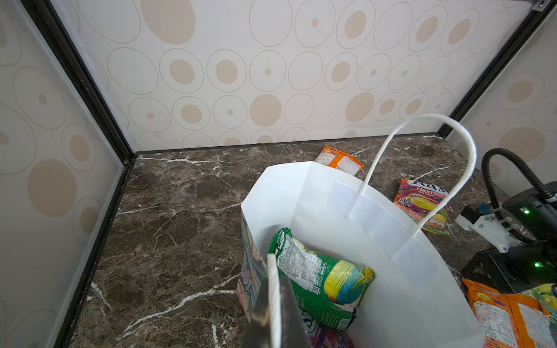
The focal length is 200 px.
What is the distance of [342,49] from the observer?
555mm

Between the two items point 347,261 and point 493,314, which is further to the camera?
point 493,314

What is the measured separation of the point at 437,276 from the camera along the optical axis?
175mm

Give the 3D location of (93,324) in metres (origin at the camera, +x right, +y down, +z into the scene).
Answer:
(-0.313, 0.237, 0.327)

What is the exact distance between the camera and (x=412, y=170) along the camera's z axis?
65.8 cm

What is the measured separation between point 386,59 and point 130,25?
0.666 metres

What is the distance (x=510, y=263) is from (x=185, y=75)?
76.8cm

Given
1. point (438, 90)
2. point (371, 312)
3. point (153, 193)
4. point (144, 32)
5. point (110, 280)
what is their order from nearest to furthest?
point (371, 312) < point (110, 280) < point (144, 32) < point (153, 193) < point (438, 90)

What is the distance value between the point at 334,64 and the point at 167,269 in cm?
64.0

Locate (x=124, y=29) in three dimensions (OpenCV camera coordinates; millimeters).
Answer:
(-331, -290, 420)

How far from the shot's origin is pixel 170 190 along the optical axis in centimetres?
51.6

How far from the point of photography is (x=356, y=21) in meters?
0.514

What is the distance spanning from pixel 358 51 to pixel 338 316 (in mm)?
605

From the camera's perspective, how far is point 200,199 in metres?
0.507

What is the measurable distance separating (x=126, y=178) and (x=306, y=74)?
1.879ft

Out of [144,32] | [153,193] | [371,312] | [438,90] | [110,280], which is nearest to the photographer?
[371,312]

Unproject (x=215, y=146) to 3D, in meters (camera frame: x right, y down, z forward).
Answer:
(-0.217, -0.087, 0.672)

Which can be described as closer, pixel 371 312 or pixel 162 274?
pixel 371 312

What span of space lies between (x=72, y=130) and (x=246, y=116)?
0.416 meters

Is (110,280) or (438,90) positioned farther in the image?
(438,90)

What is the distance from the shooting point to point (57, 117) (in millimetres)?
396

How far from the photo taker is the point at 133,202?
1.581ft

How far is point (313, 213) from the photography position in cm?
27.2
